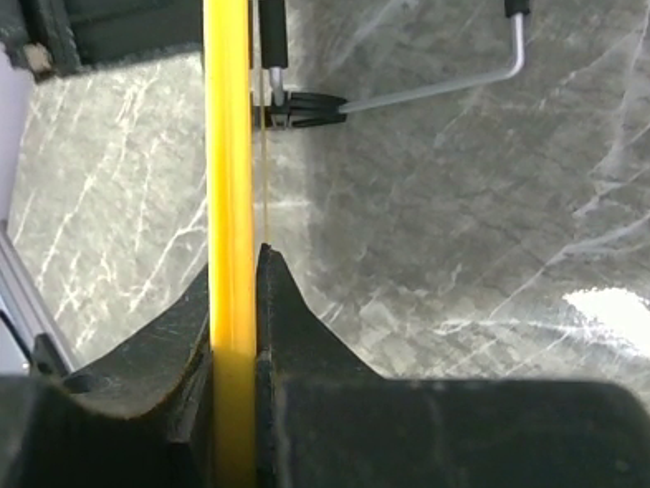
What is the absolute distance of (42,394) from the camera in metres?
0.03

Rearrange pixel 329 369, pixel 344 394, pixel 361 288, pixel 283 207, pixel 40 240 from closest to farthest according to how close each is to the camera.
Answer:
1. pixel 344 394
2. pixel 329 369
3. pixel 361 288
4. pixel 283 207
5. pixel 40 240

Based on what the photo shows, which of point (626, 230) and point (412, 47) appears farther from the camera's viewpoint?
point (412, 47)

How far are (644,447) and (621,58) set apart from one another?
248 mm

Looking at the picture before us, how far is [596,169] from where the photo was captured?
10.25 inches

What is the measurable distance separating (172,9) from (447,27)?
0.418 ft

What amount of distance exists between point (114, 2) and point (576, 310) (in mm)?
232

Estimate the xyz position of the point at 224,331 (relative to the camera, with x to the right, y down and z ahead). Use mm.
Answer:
(-15, 12, 94)

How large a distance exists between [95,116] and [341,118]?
313mm

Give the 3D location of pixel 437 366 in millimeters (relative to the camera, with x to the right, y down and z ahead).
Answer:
(53, 58, 325)

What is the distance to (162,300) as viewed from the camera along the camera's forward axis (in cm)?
50.9

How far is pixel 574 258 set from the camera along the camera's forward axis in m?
0.27

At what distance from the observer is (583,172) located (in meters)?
0.26

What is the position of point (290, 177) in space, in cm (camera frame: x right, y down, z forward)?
(-2.1, -4.0, 38.9)

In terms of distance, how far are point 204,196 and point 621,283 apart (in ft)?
0.93

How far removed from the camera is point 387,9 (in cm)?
32.5

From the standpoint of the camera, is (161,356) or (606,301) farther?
(606,301)

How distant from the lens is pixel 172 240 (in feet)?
1.61

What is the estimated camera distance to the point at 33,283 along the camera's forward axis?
71.5cm

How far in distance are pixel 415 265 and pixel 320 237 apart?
6.9 centimetres

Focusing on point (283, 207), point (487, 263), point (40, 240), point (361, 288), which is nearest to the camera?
point (487, 263)

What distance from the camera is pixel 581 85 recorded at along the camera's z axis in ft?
0.85

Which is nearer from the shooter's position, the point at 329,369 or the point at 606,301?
the point at 329,369
